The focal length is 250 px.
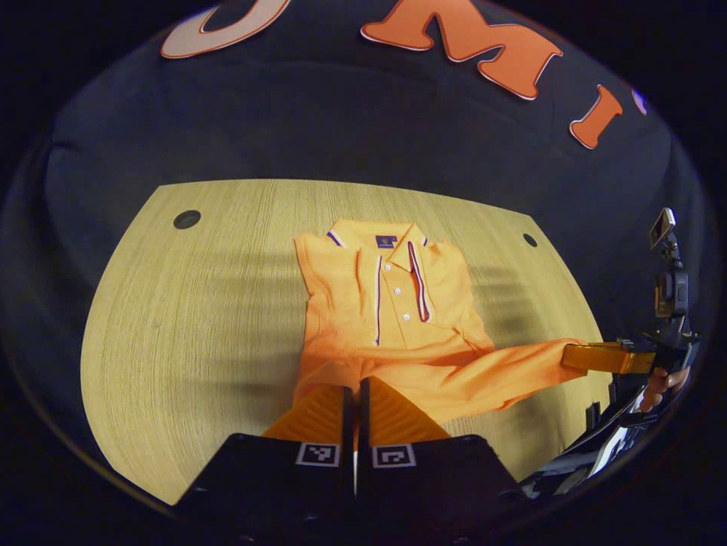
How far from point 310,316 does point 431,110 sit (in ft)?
1.549

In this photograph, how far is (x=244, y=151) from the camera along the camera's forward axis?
0.395 m

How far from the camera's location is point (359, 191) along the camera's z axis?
0.515 m

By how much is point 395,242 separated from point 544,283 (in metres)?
0.384

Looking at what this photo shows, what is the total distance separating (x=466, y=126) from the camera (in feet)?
1.275

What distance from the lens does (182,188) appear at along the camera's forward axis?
421mm

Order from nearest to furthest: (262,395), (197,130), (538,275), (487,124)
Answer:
(262,395) < (197,130) < (487,124) < (538,275)

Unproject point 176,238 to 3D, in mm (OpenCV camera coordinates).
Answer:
(-333, -73, 336)

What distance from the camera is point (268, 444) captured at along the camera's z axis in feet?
0.202

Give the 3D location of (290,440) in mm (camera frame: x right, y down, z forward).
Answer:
(-29, 77, 73)

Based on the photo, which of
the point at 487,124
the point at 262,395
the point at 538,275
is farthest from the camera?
the point at 538,275

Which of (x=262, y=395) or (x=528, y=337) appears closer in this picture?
(x=262, y=395)

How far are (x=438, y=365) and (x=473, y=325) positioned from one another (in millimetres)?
97

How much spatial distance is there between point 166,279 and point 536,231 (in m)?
0.936

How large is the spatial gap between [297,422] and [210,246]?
0.364 meters

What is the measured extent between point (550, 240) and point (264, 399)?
3.204 ft

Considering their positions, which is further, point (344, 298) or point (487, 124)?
point (487, 124)

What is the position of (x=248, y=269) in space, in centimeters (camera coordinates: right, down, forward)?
(-16.9, -0.6, 32.9)

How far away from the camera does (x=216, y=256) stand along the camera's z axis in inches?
13.09

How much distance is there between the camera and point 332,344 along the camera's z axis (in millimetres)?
274

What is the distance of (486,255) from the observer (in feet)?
1.537

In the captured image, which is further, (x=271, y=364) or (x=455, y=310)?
(x=455, y=310)

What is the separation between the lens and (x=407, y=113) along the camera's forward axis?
366 millimetres
